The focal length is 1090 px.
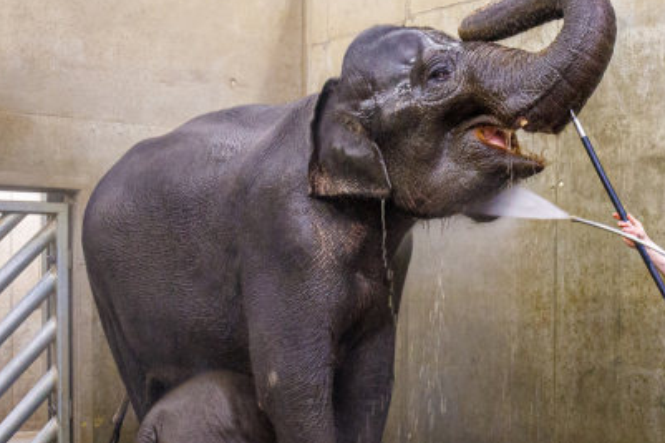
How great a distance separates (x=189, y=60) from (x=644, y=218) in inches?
128

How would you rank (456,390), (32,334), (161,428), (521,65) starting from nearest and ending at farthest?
(521,65) < (161,428) < (456,390) < (32,334)

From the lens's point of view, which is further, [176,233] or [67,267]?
[67,267]

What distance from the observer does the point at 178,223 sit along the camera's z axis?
16.5 ft

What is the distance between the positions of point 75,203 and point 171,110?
33.3 inches

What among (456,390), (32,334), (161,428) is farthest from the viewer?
(32,334)

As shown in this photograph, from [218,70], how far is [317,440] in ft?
11.6

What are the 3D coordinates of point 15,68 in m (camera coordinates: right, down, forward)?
(-1.73, -0.83, 6.58)

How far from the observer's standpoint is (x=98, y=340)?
6690mm

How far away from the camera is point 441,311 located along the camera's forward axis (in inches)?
250

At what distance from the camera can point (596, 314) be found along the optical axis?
536 cm

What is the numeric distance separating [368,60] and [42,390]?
3.51 meters

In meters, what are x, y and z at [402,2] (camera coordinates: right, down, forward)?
(0.43, -1.31, 6.68)

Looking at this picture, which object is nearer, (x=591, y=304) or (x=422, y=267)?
(x=591, y=304)

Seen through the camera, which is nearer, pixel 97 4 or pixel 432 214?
pixel 432 214

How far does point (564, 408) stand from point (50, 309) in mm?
3137

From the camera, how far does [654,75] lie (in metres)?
5.16

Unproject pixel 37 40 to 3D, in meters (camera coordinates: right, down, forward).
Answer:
(-1.63, -1.00, 6.65)

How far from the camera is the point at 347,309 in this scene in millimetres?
4323

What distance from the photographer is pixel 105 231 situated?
5.39m

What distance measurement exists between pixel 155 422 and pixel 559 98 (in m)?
2.18

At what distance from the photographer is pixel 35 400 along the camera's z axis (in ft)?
21.8

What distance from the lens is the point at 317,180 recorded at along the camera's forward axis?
422 cm
